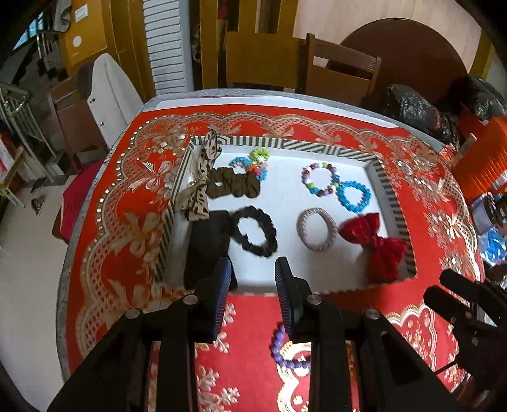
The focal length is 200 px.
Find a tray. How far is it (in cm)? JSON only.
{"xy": [335, 269], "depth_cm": 22.7}
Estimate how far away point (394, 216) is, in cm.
25.1
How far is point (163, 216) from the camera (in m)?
0.25
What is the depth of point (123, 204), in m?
0.25
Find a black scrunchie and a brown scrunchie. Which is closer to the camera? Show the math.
Black scrunchie: pixel (265, 251), depth: about 22.9 cm
Brown scrunchie: pixel (245, 183), depth: about 26.8 cm
Compare the depths: 22.9 < 26.8
Closer: black scrunchie
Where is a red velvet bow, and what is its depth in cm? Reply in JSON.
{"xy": [361, 229], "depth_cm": 24.3}
